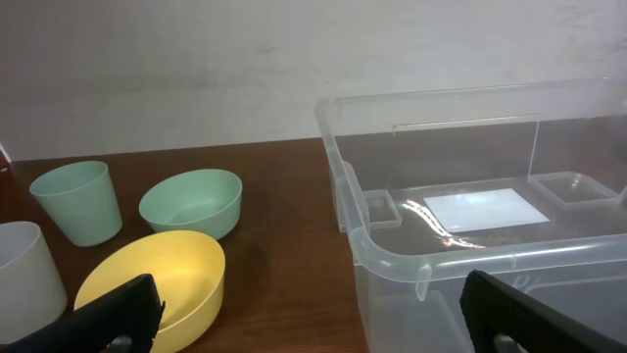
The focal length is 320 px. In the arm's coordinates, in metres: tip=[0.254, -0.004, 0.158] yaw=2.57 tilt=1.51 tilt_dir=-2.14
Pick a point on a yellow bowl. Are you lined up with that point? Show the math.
Yellow bowl: pixel (179, 255)
Where the gripper would land, going straight down: below the picture
Error right in the picture ≈ -0.141 m
Error up in the picture ≈ 0.171 m
Picture right, in the arm's axes = (cos(yaw), sin(yaw)) = (cos(2.57), sin(2.57)) = (-0.841, 0.541)
Picture up, in the arm's axes = (-sin(yaw), cos(yaw)) = (-0.541, -0.841)
Move = error right · picture right + error up · picture up = -0.141 · (-0.841, 0.541) + 0.171 · (-0.541, -0.841) = (0.026, -0.220) m
Target = tip + move = (0.254, -0.004) + (0.026, -0.220) = (0.280, -0.224) m
Distance to move = √(0.026² + (-0.220)²) = 0.222 m
Lined up (within 0.02 m)? 0.222 ≥ 0.02, so no
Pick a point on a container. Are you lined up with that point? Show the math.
Container: pixel (480, 171)
Where the gripper would land, going straight down: below the picture
Error right in the picture ≈ 0.222 m
Error up in the picture ≈ 0.319 m
Picture right, in the arm's axes = (cos(yaw), sin(yaw)) = (cos(2.57), sin(2.57)) = (-0.841, 0.541)
Picture up, in the arm's axes = (-sin(yaw), cos(yaw)) = (-0.541, -0.841)
Move = error right · picture right + error up · picture up = 0.222 · (-0.841, 0.541) + 0.319 · (-0.541, -0.841) = (-0.359, -0.148) m
Target = tip + move = (0.254, -0.004) + (-0.359, -0.148) = (-0.105, -0.152) m
Distance to move = √((-0.359)² + (-0.148)²) = 0.388 m
Lined up (within 0.02 m)? 0.388 ≥ 0.02, so no
